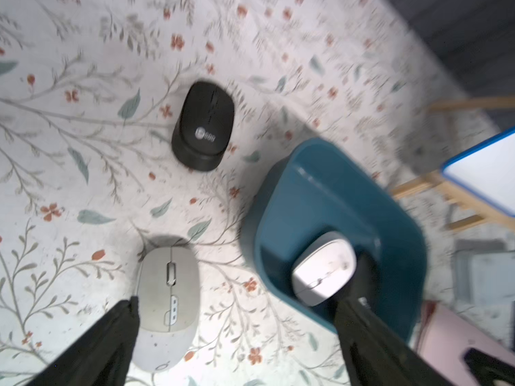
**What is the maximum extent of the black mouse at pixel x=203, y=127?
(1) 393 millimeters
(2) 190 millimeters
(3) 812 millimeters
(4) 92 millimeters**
4

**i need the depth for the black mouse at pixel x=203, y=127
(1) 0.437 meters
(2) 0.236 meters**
2

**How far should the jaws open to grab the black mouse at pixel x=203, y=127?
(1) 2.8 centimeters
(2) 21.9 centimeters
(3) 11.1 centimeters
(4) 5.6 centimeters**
4

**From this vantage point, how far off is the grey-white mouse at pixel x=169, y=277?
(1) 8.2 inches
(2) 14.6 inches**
1

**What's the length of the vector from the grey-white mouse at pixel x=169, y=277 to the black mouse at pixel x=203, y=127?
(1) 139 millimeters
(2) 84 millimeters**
1

